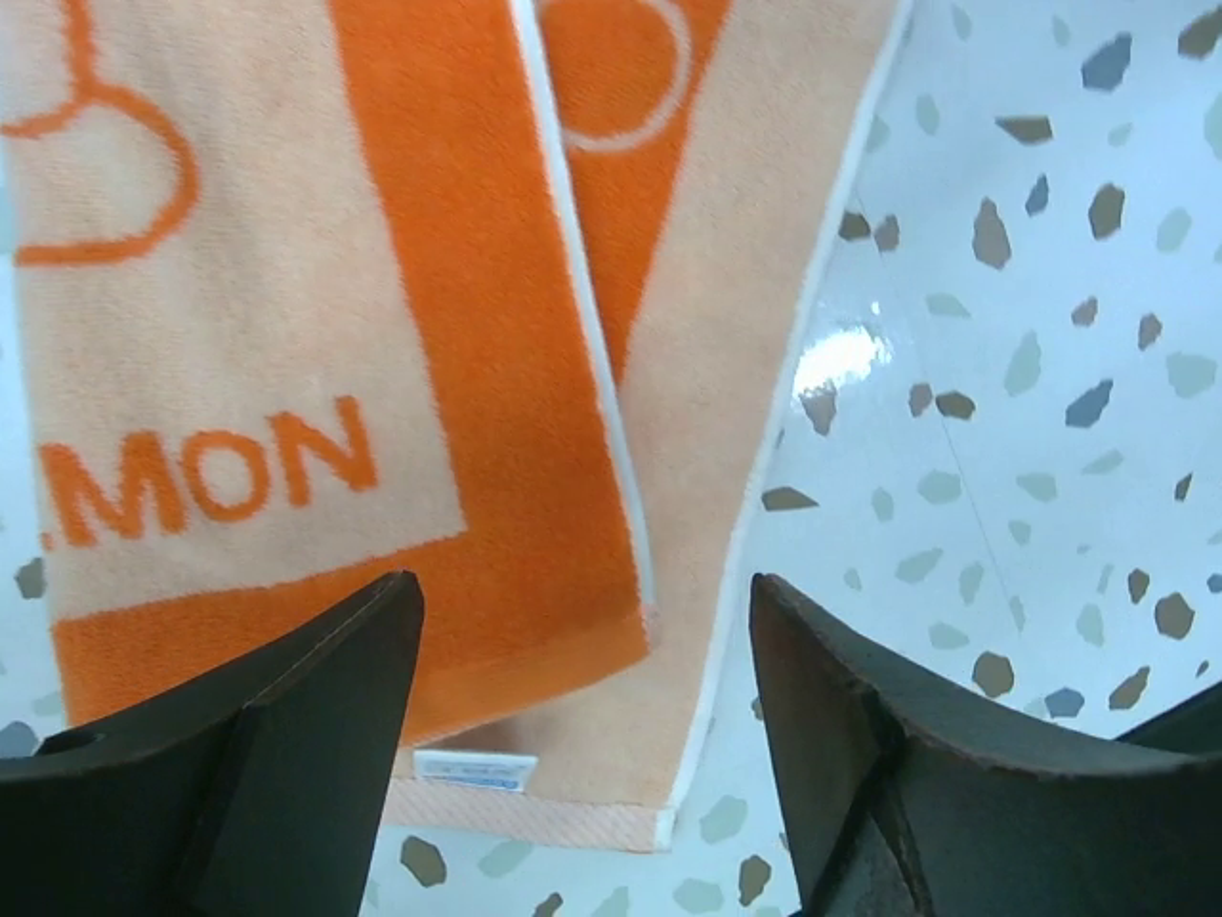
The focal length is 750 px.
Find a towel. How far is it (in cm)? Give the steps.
Location: (312, 339)
Edges: (29, 389), (599, 332)
Span in the image = √((599 − 29)² + (389 − 332)²) = 573 px
True span ≈ 15.2 cm
Distance from the camera = focal length × true span ÷ span in the image = 750 × 15.2 ÷ 573 = 19.9 cm
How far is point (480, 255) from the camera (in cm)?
19.4
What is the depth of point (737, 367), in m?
0.220
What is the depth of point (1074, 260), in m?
0.231
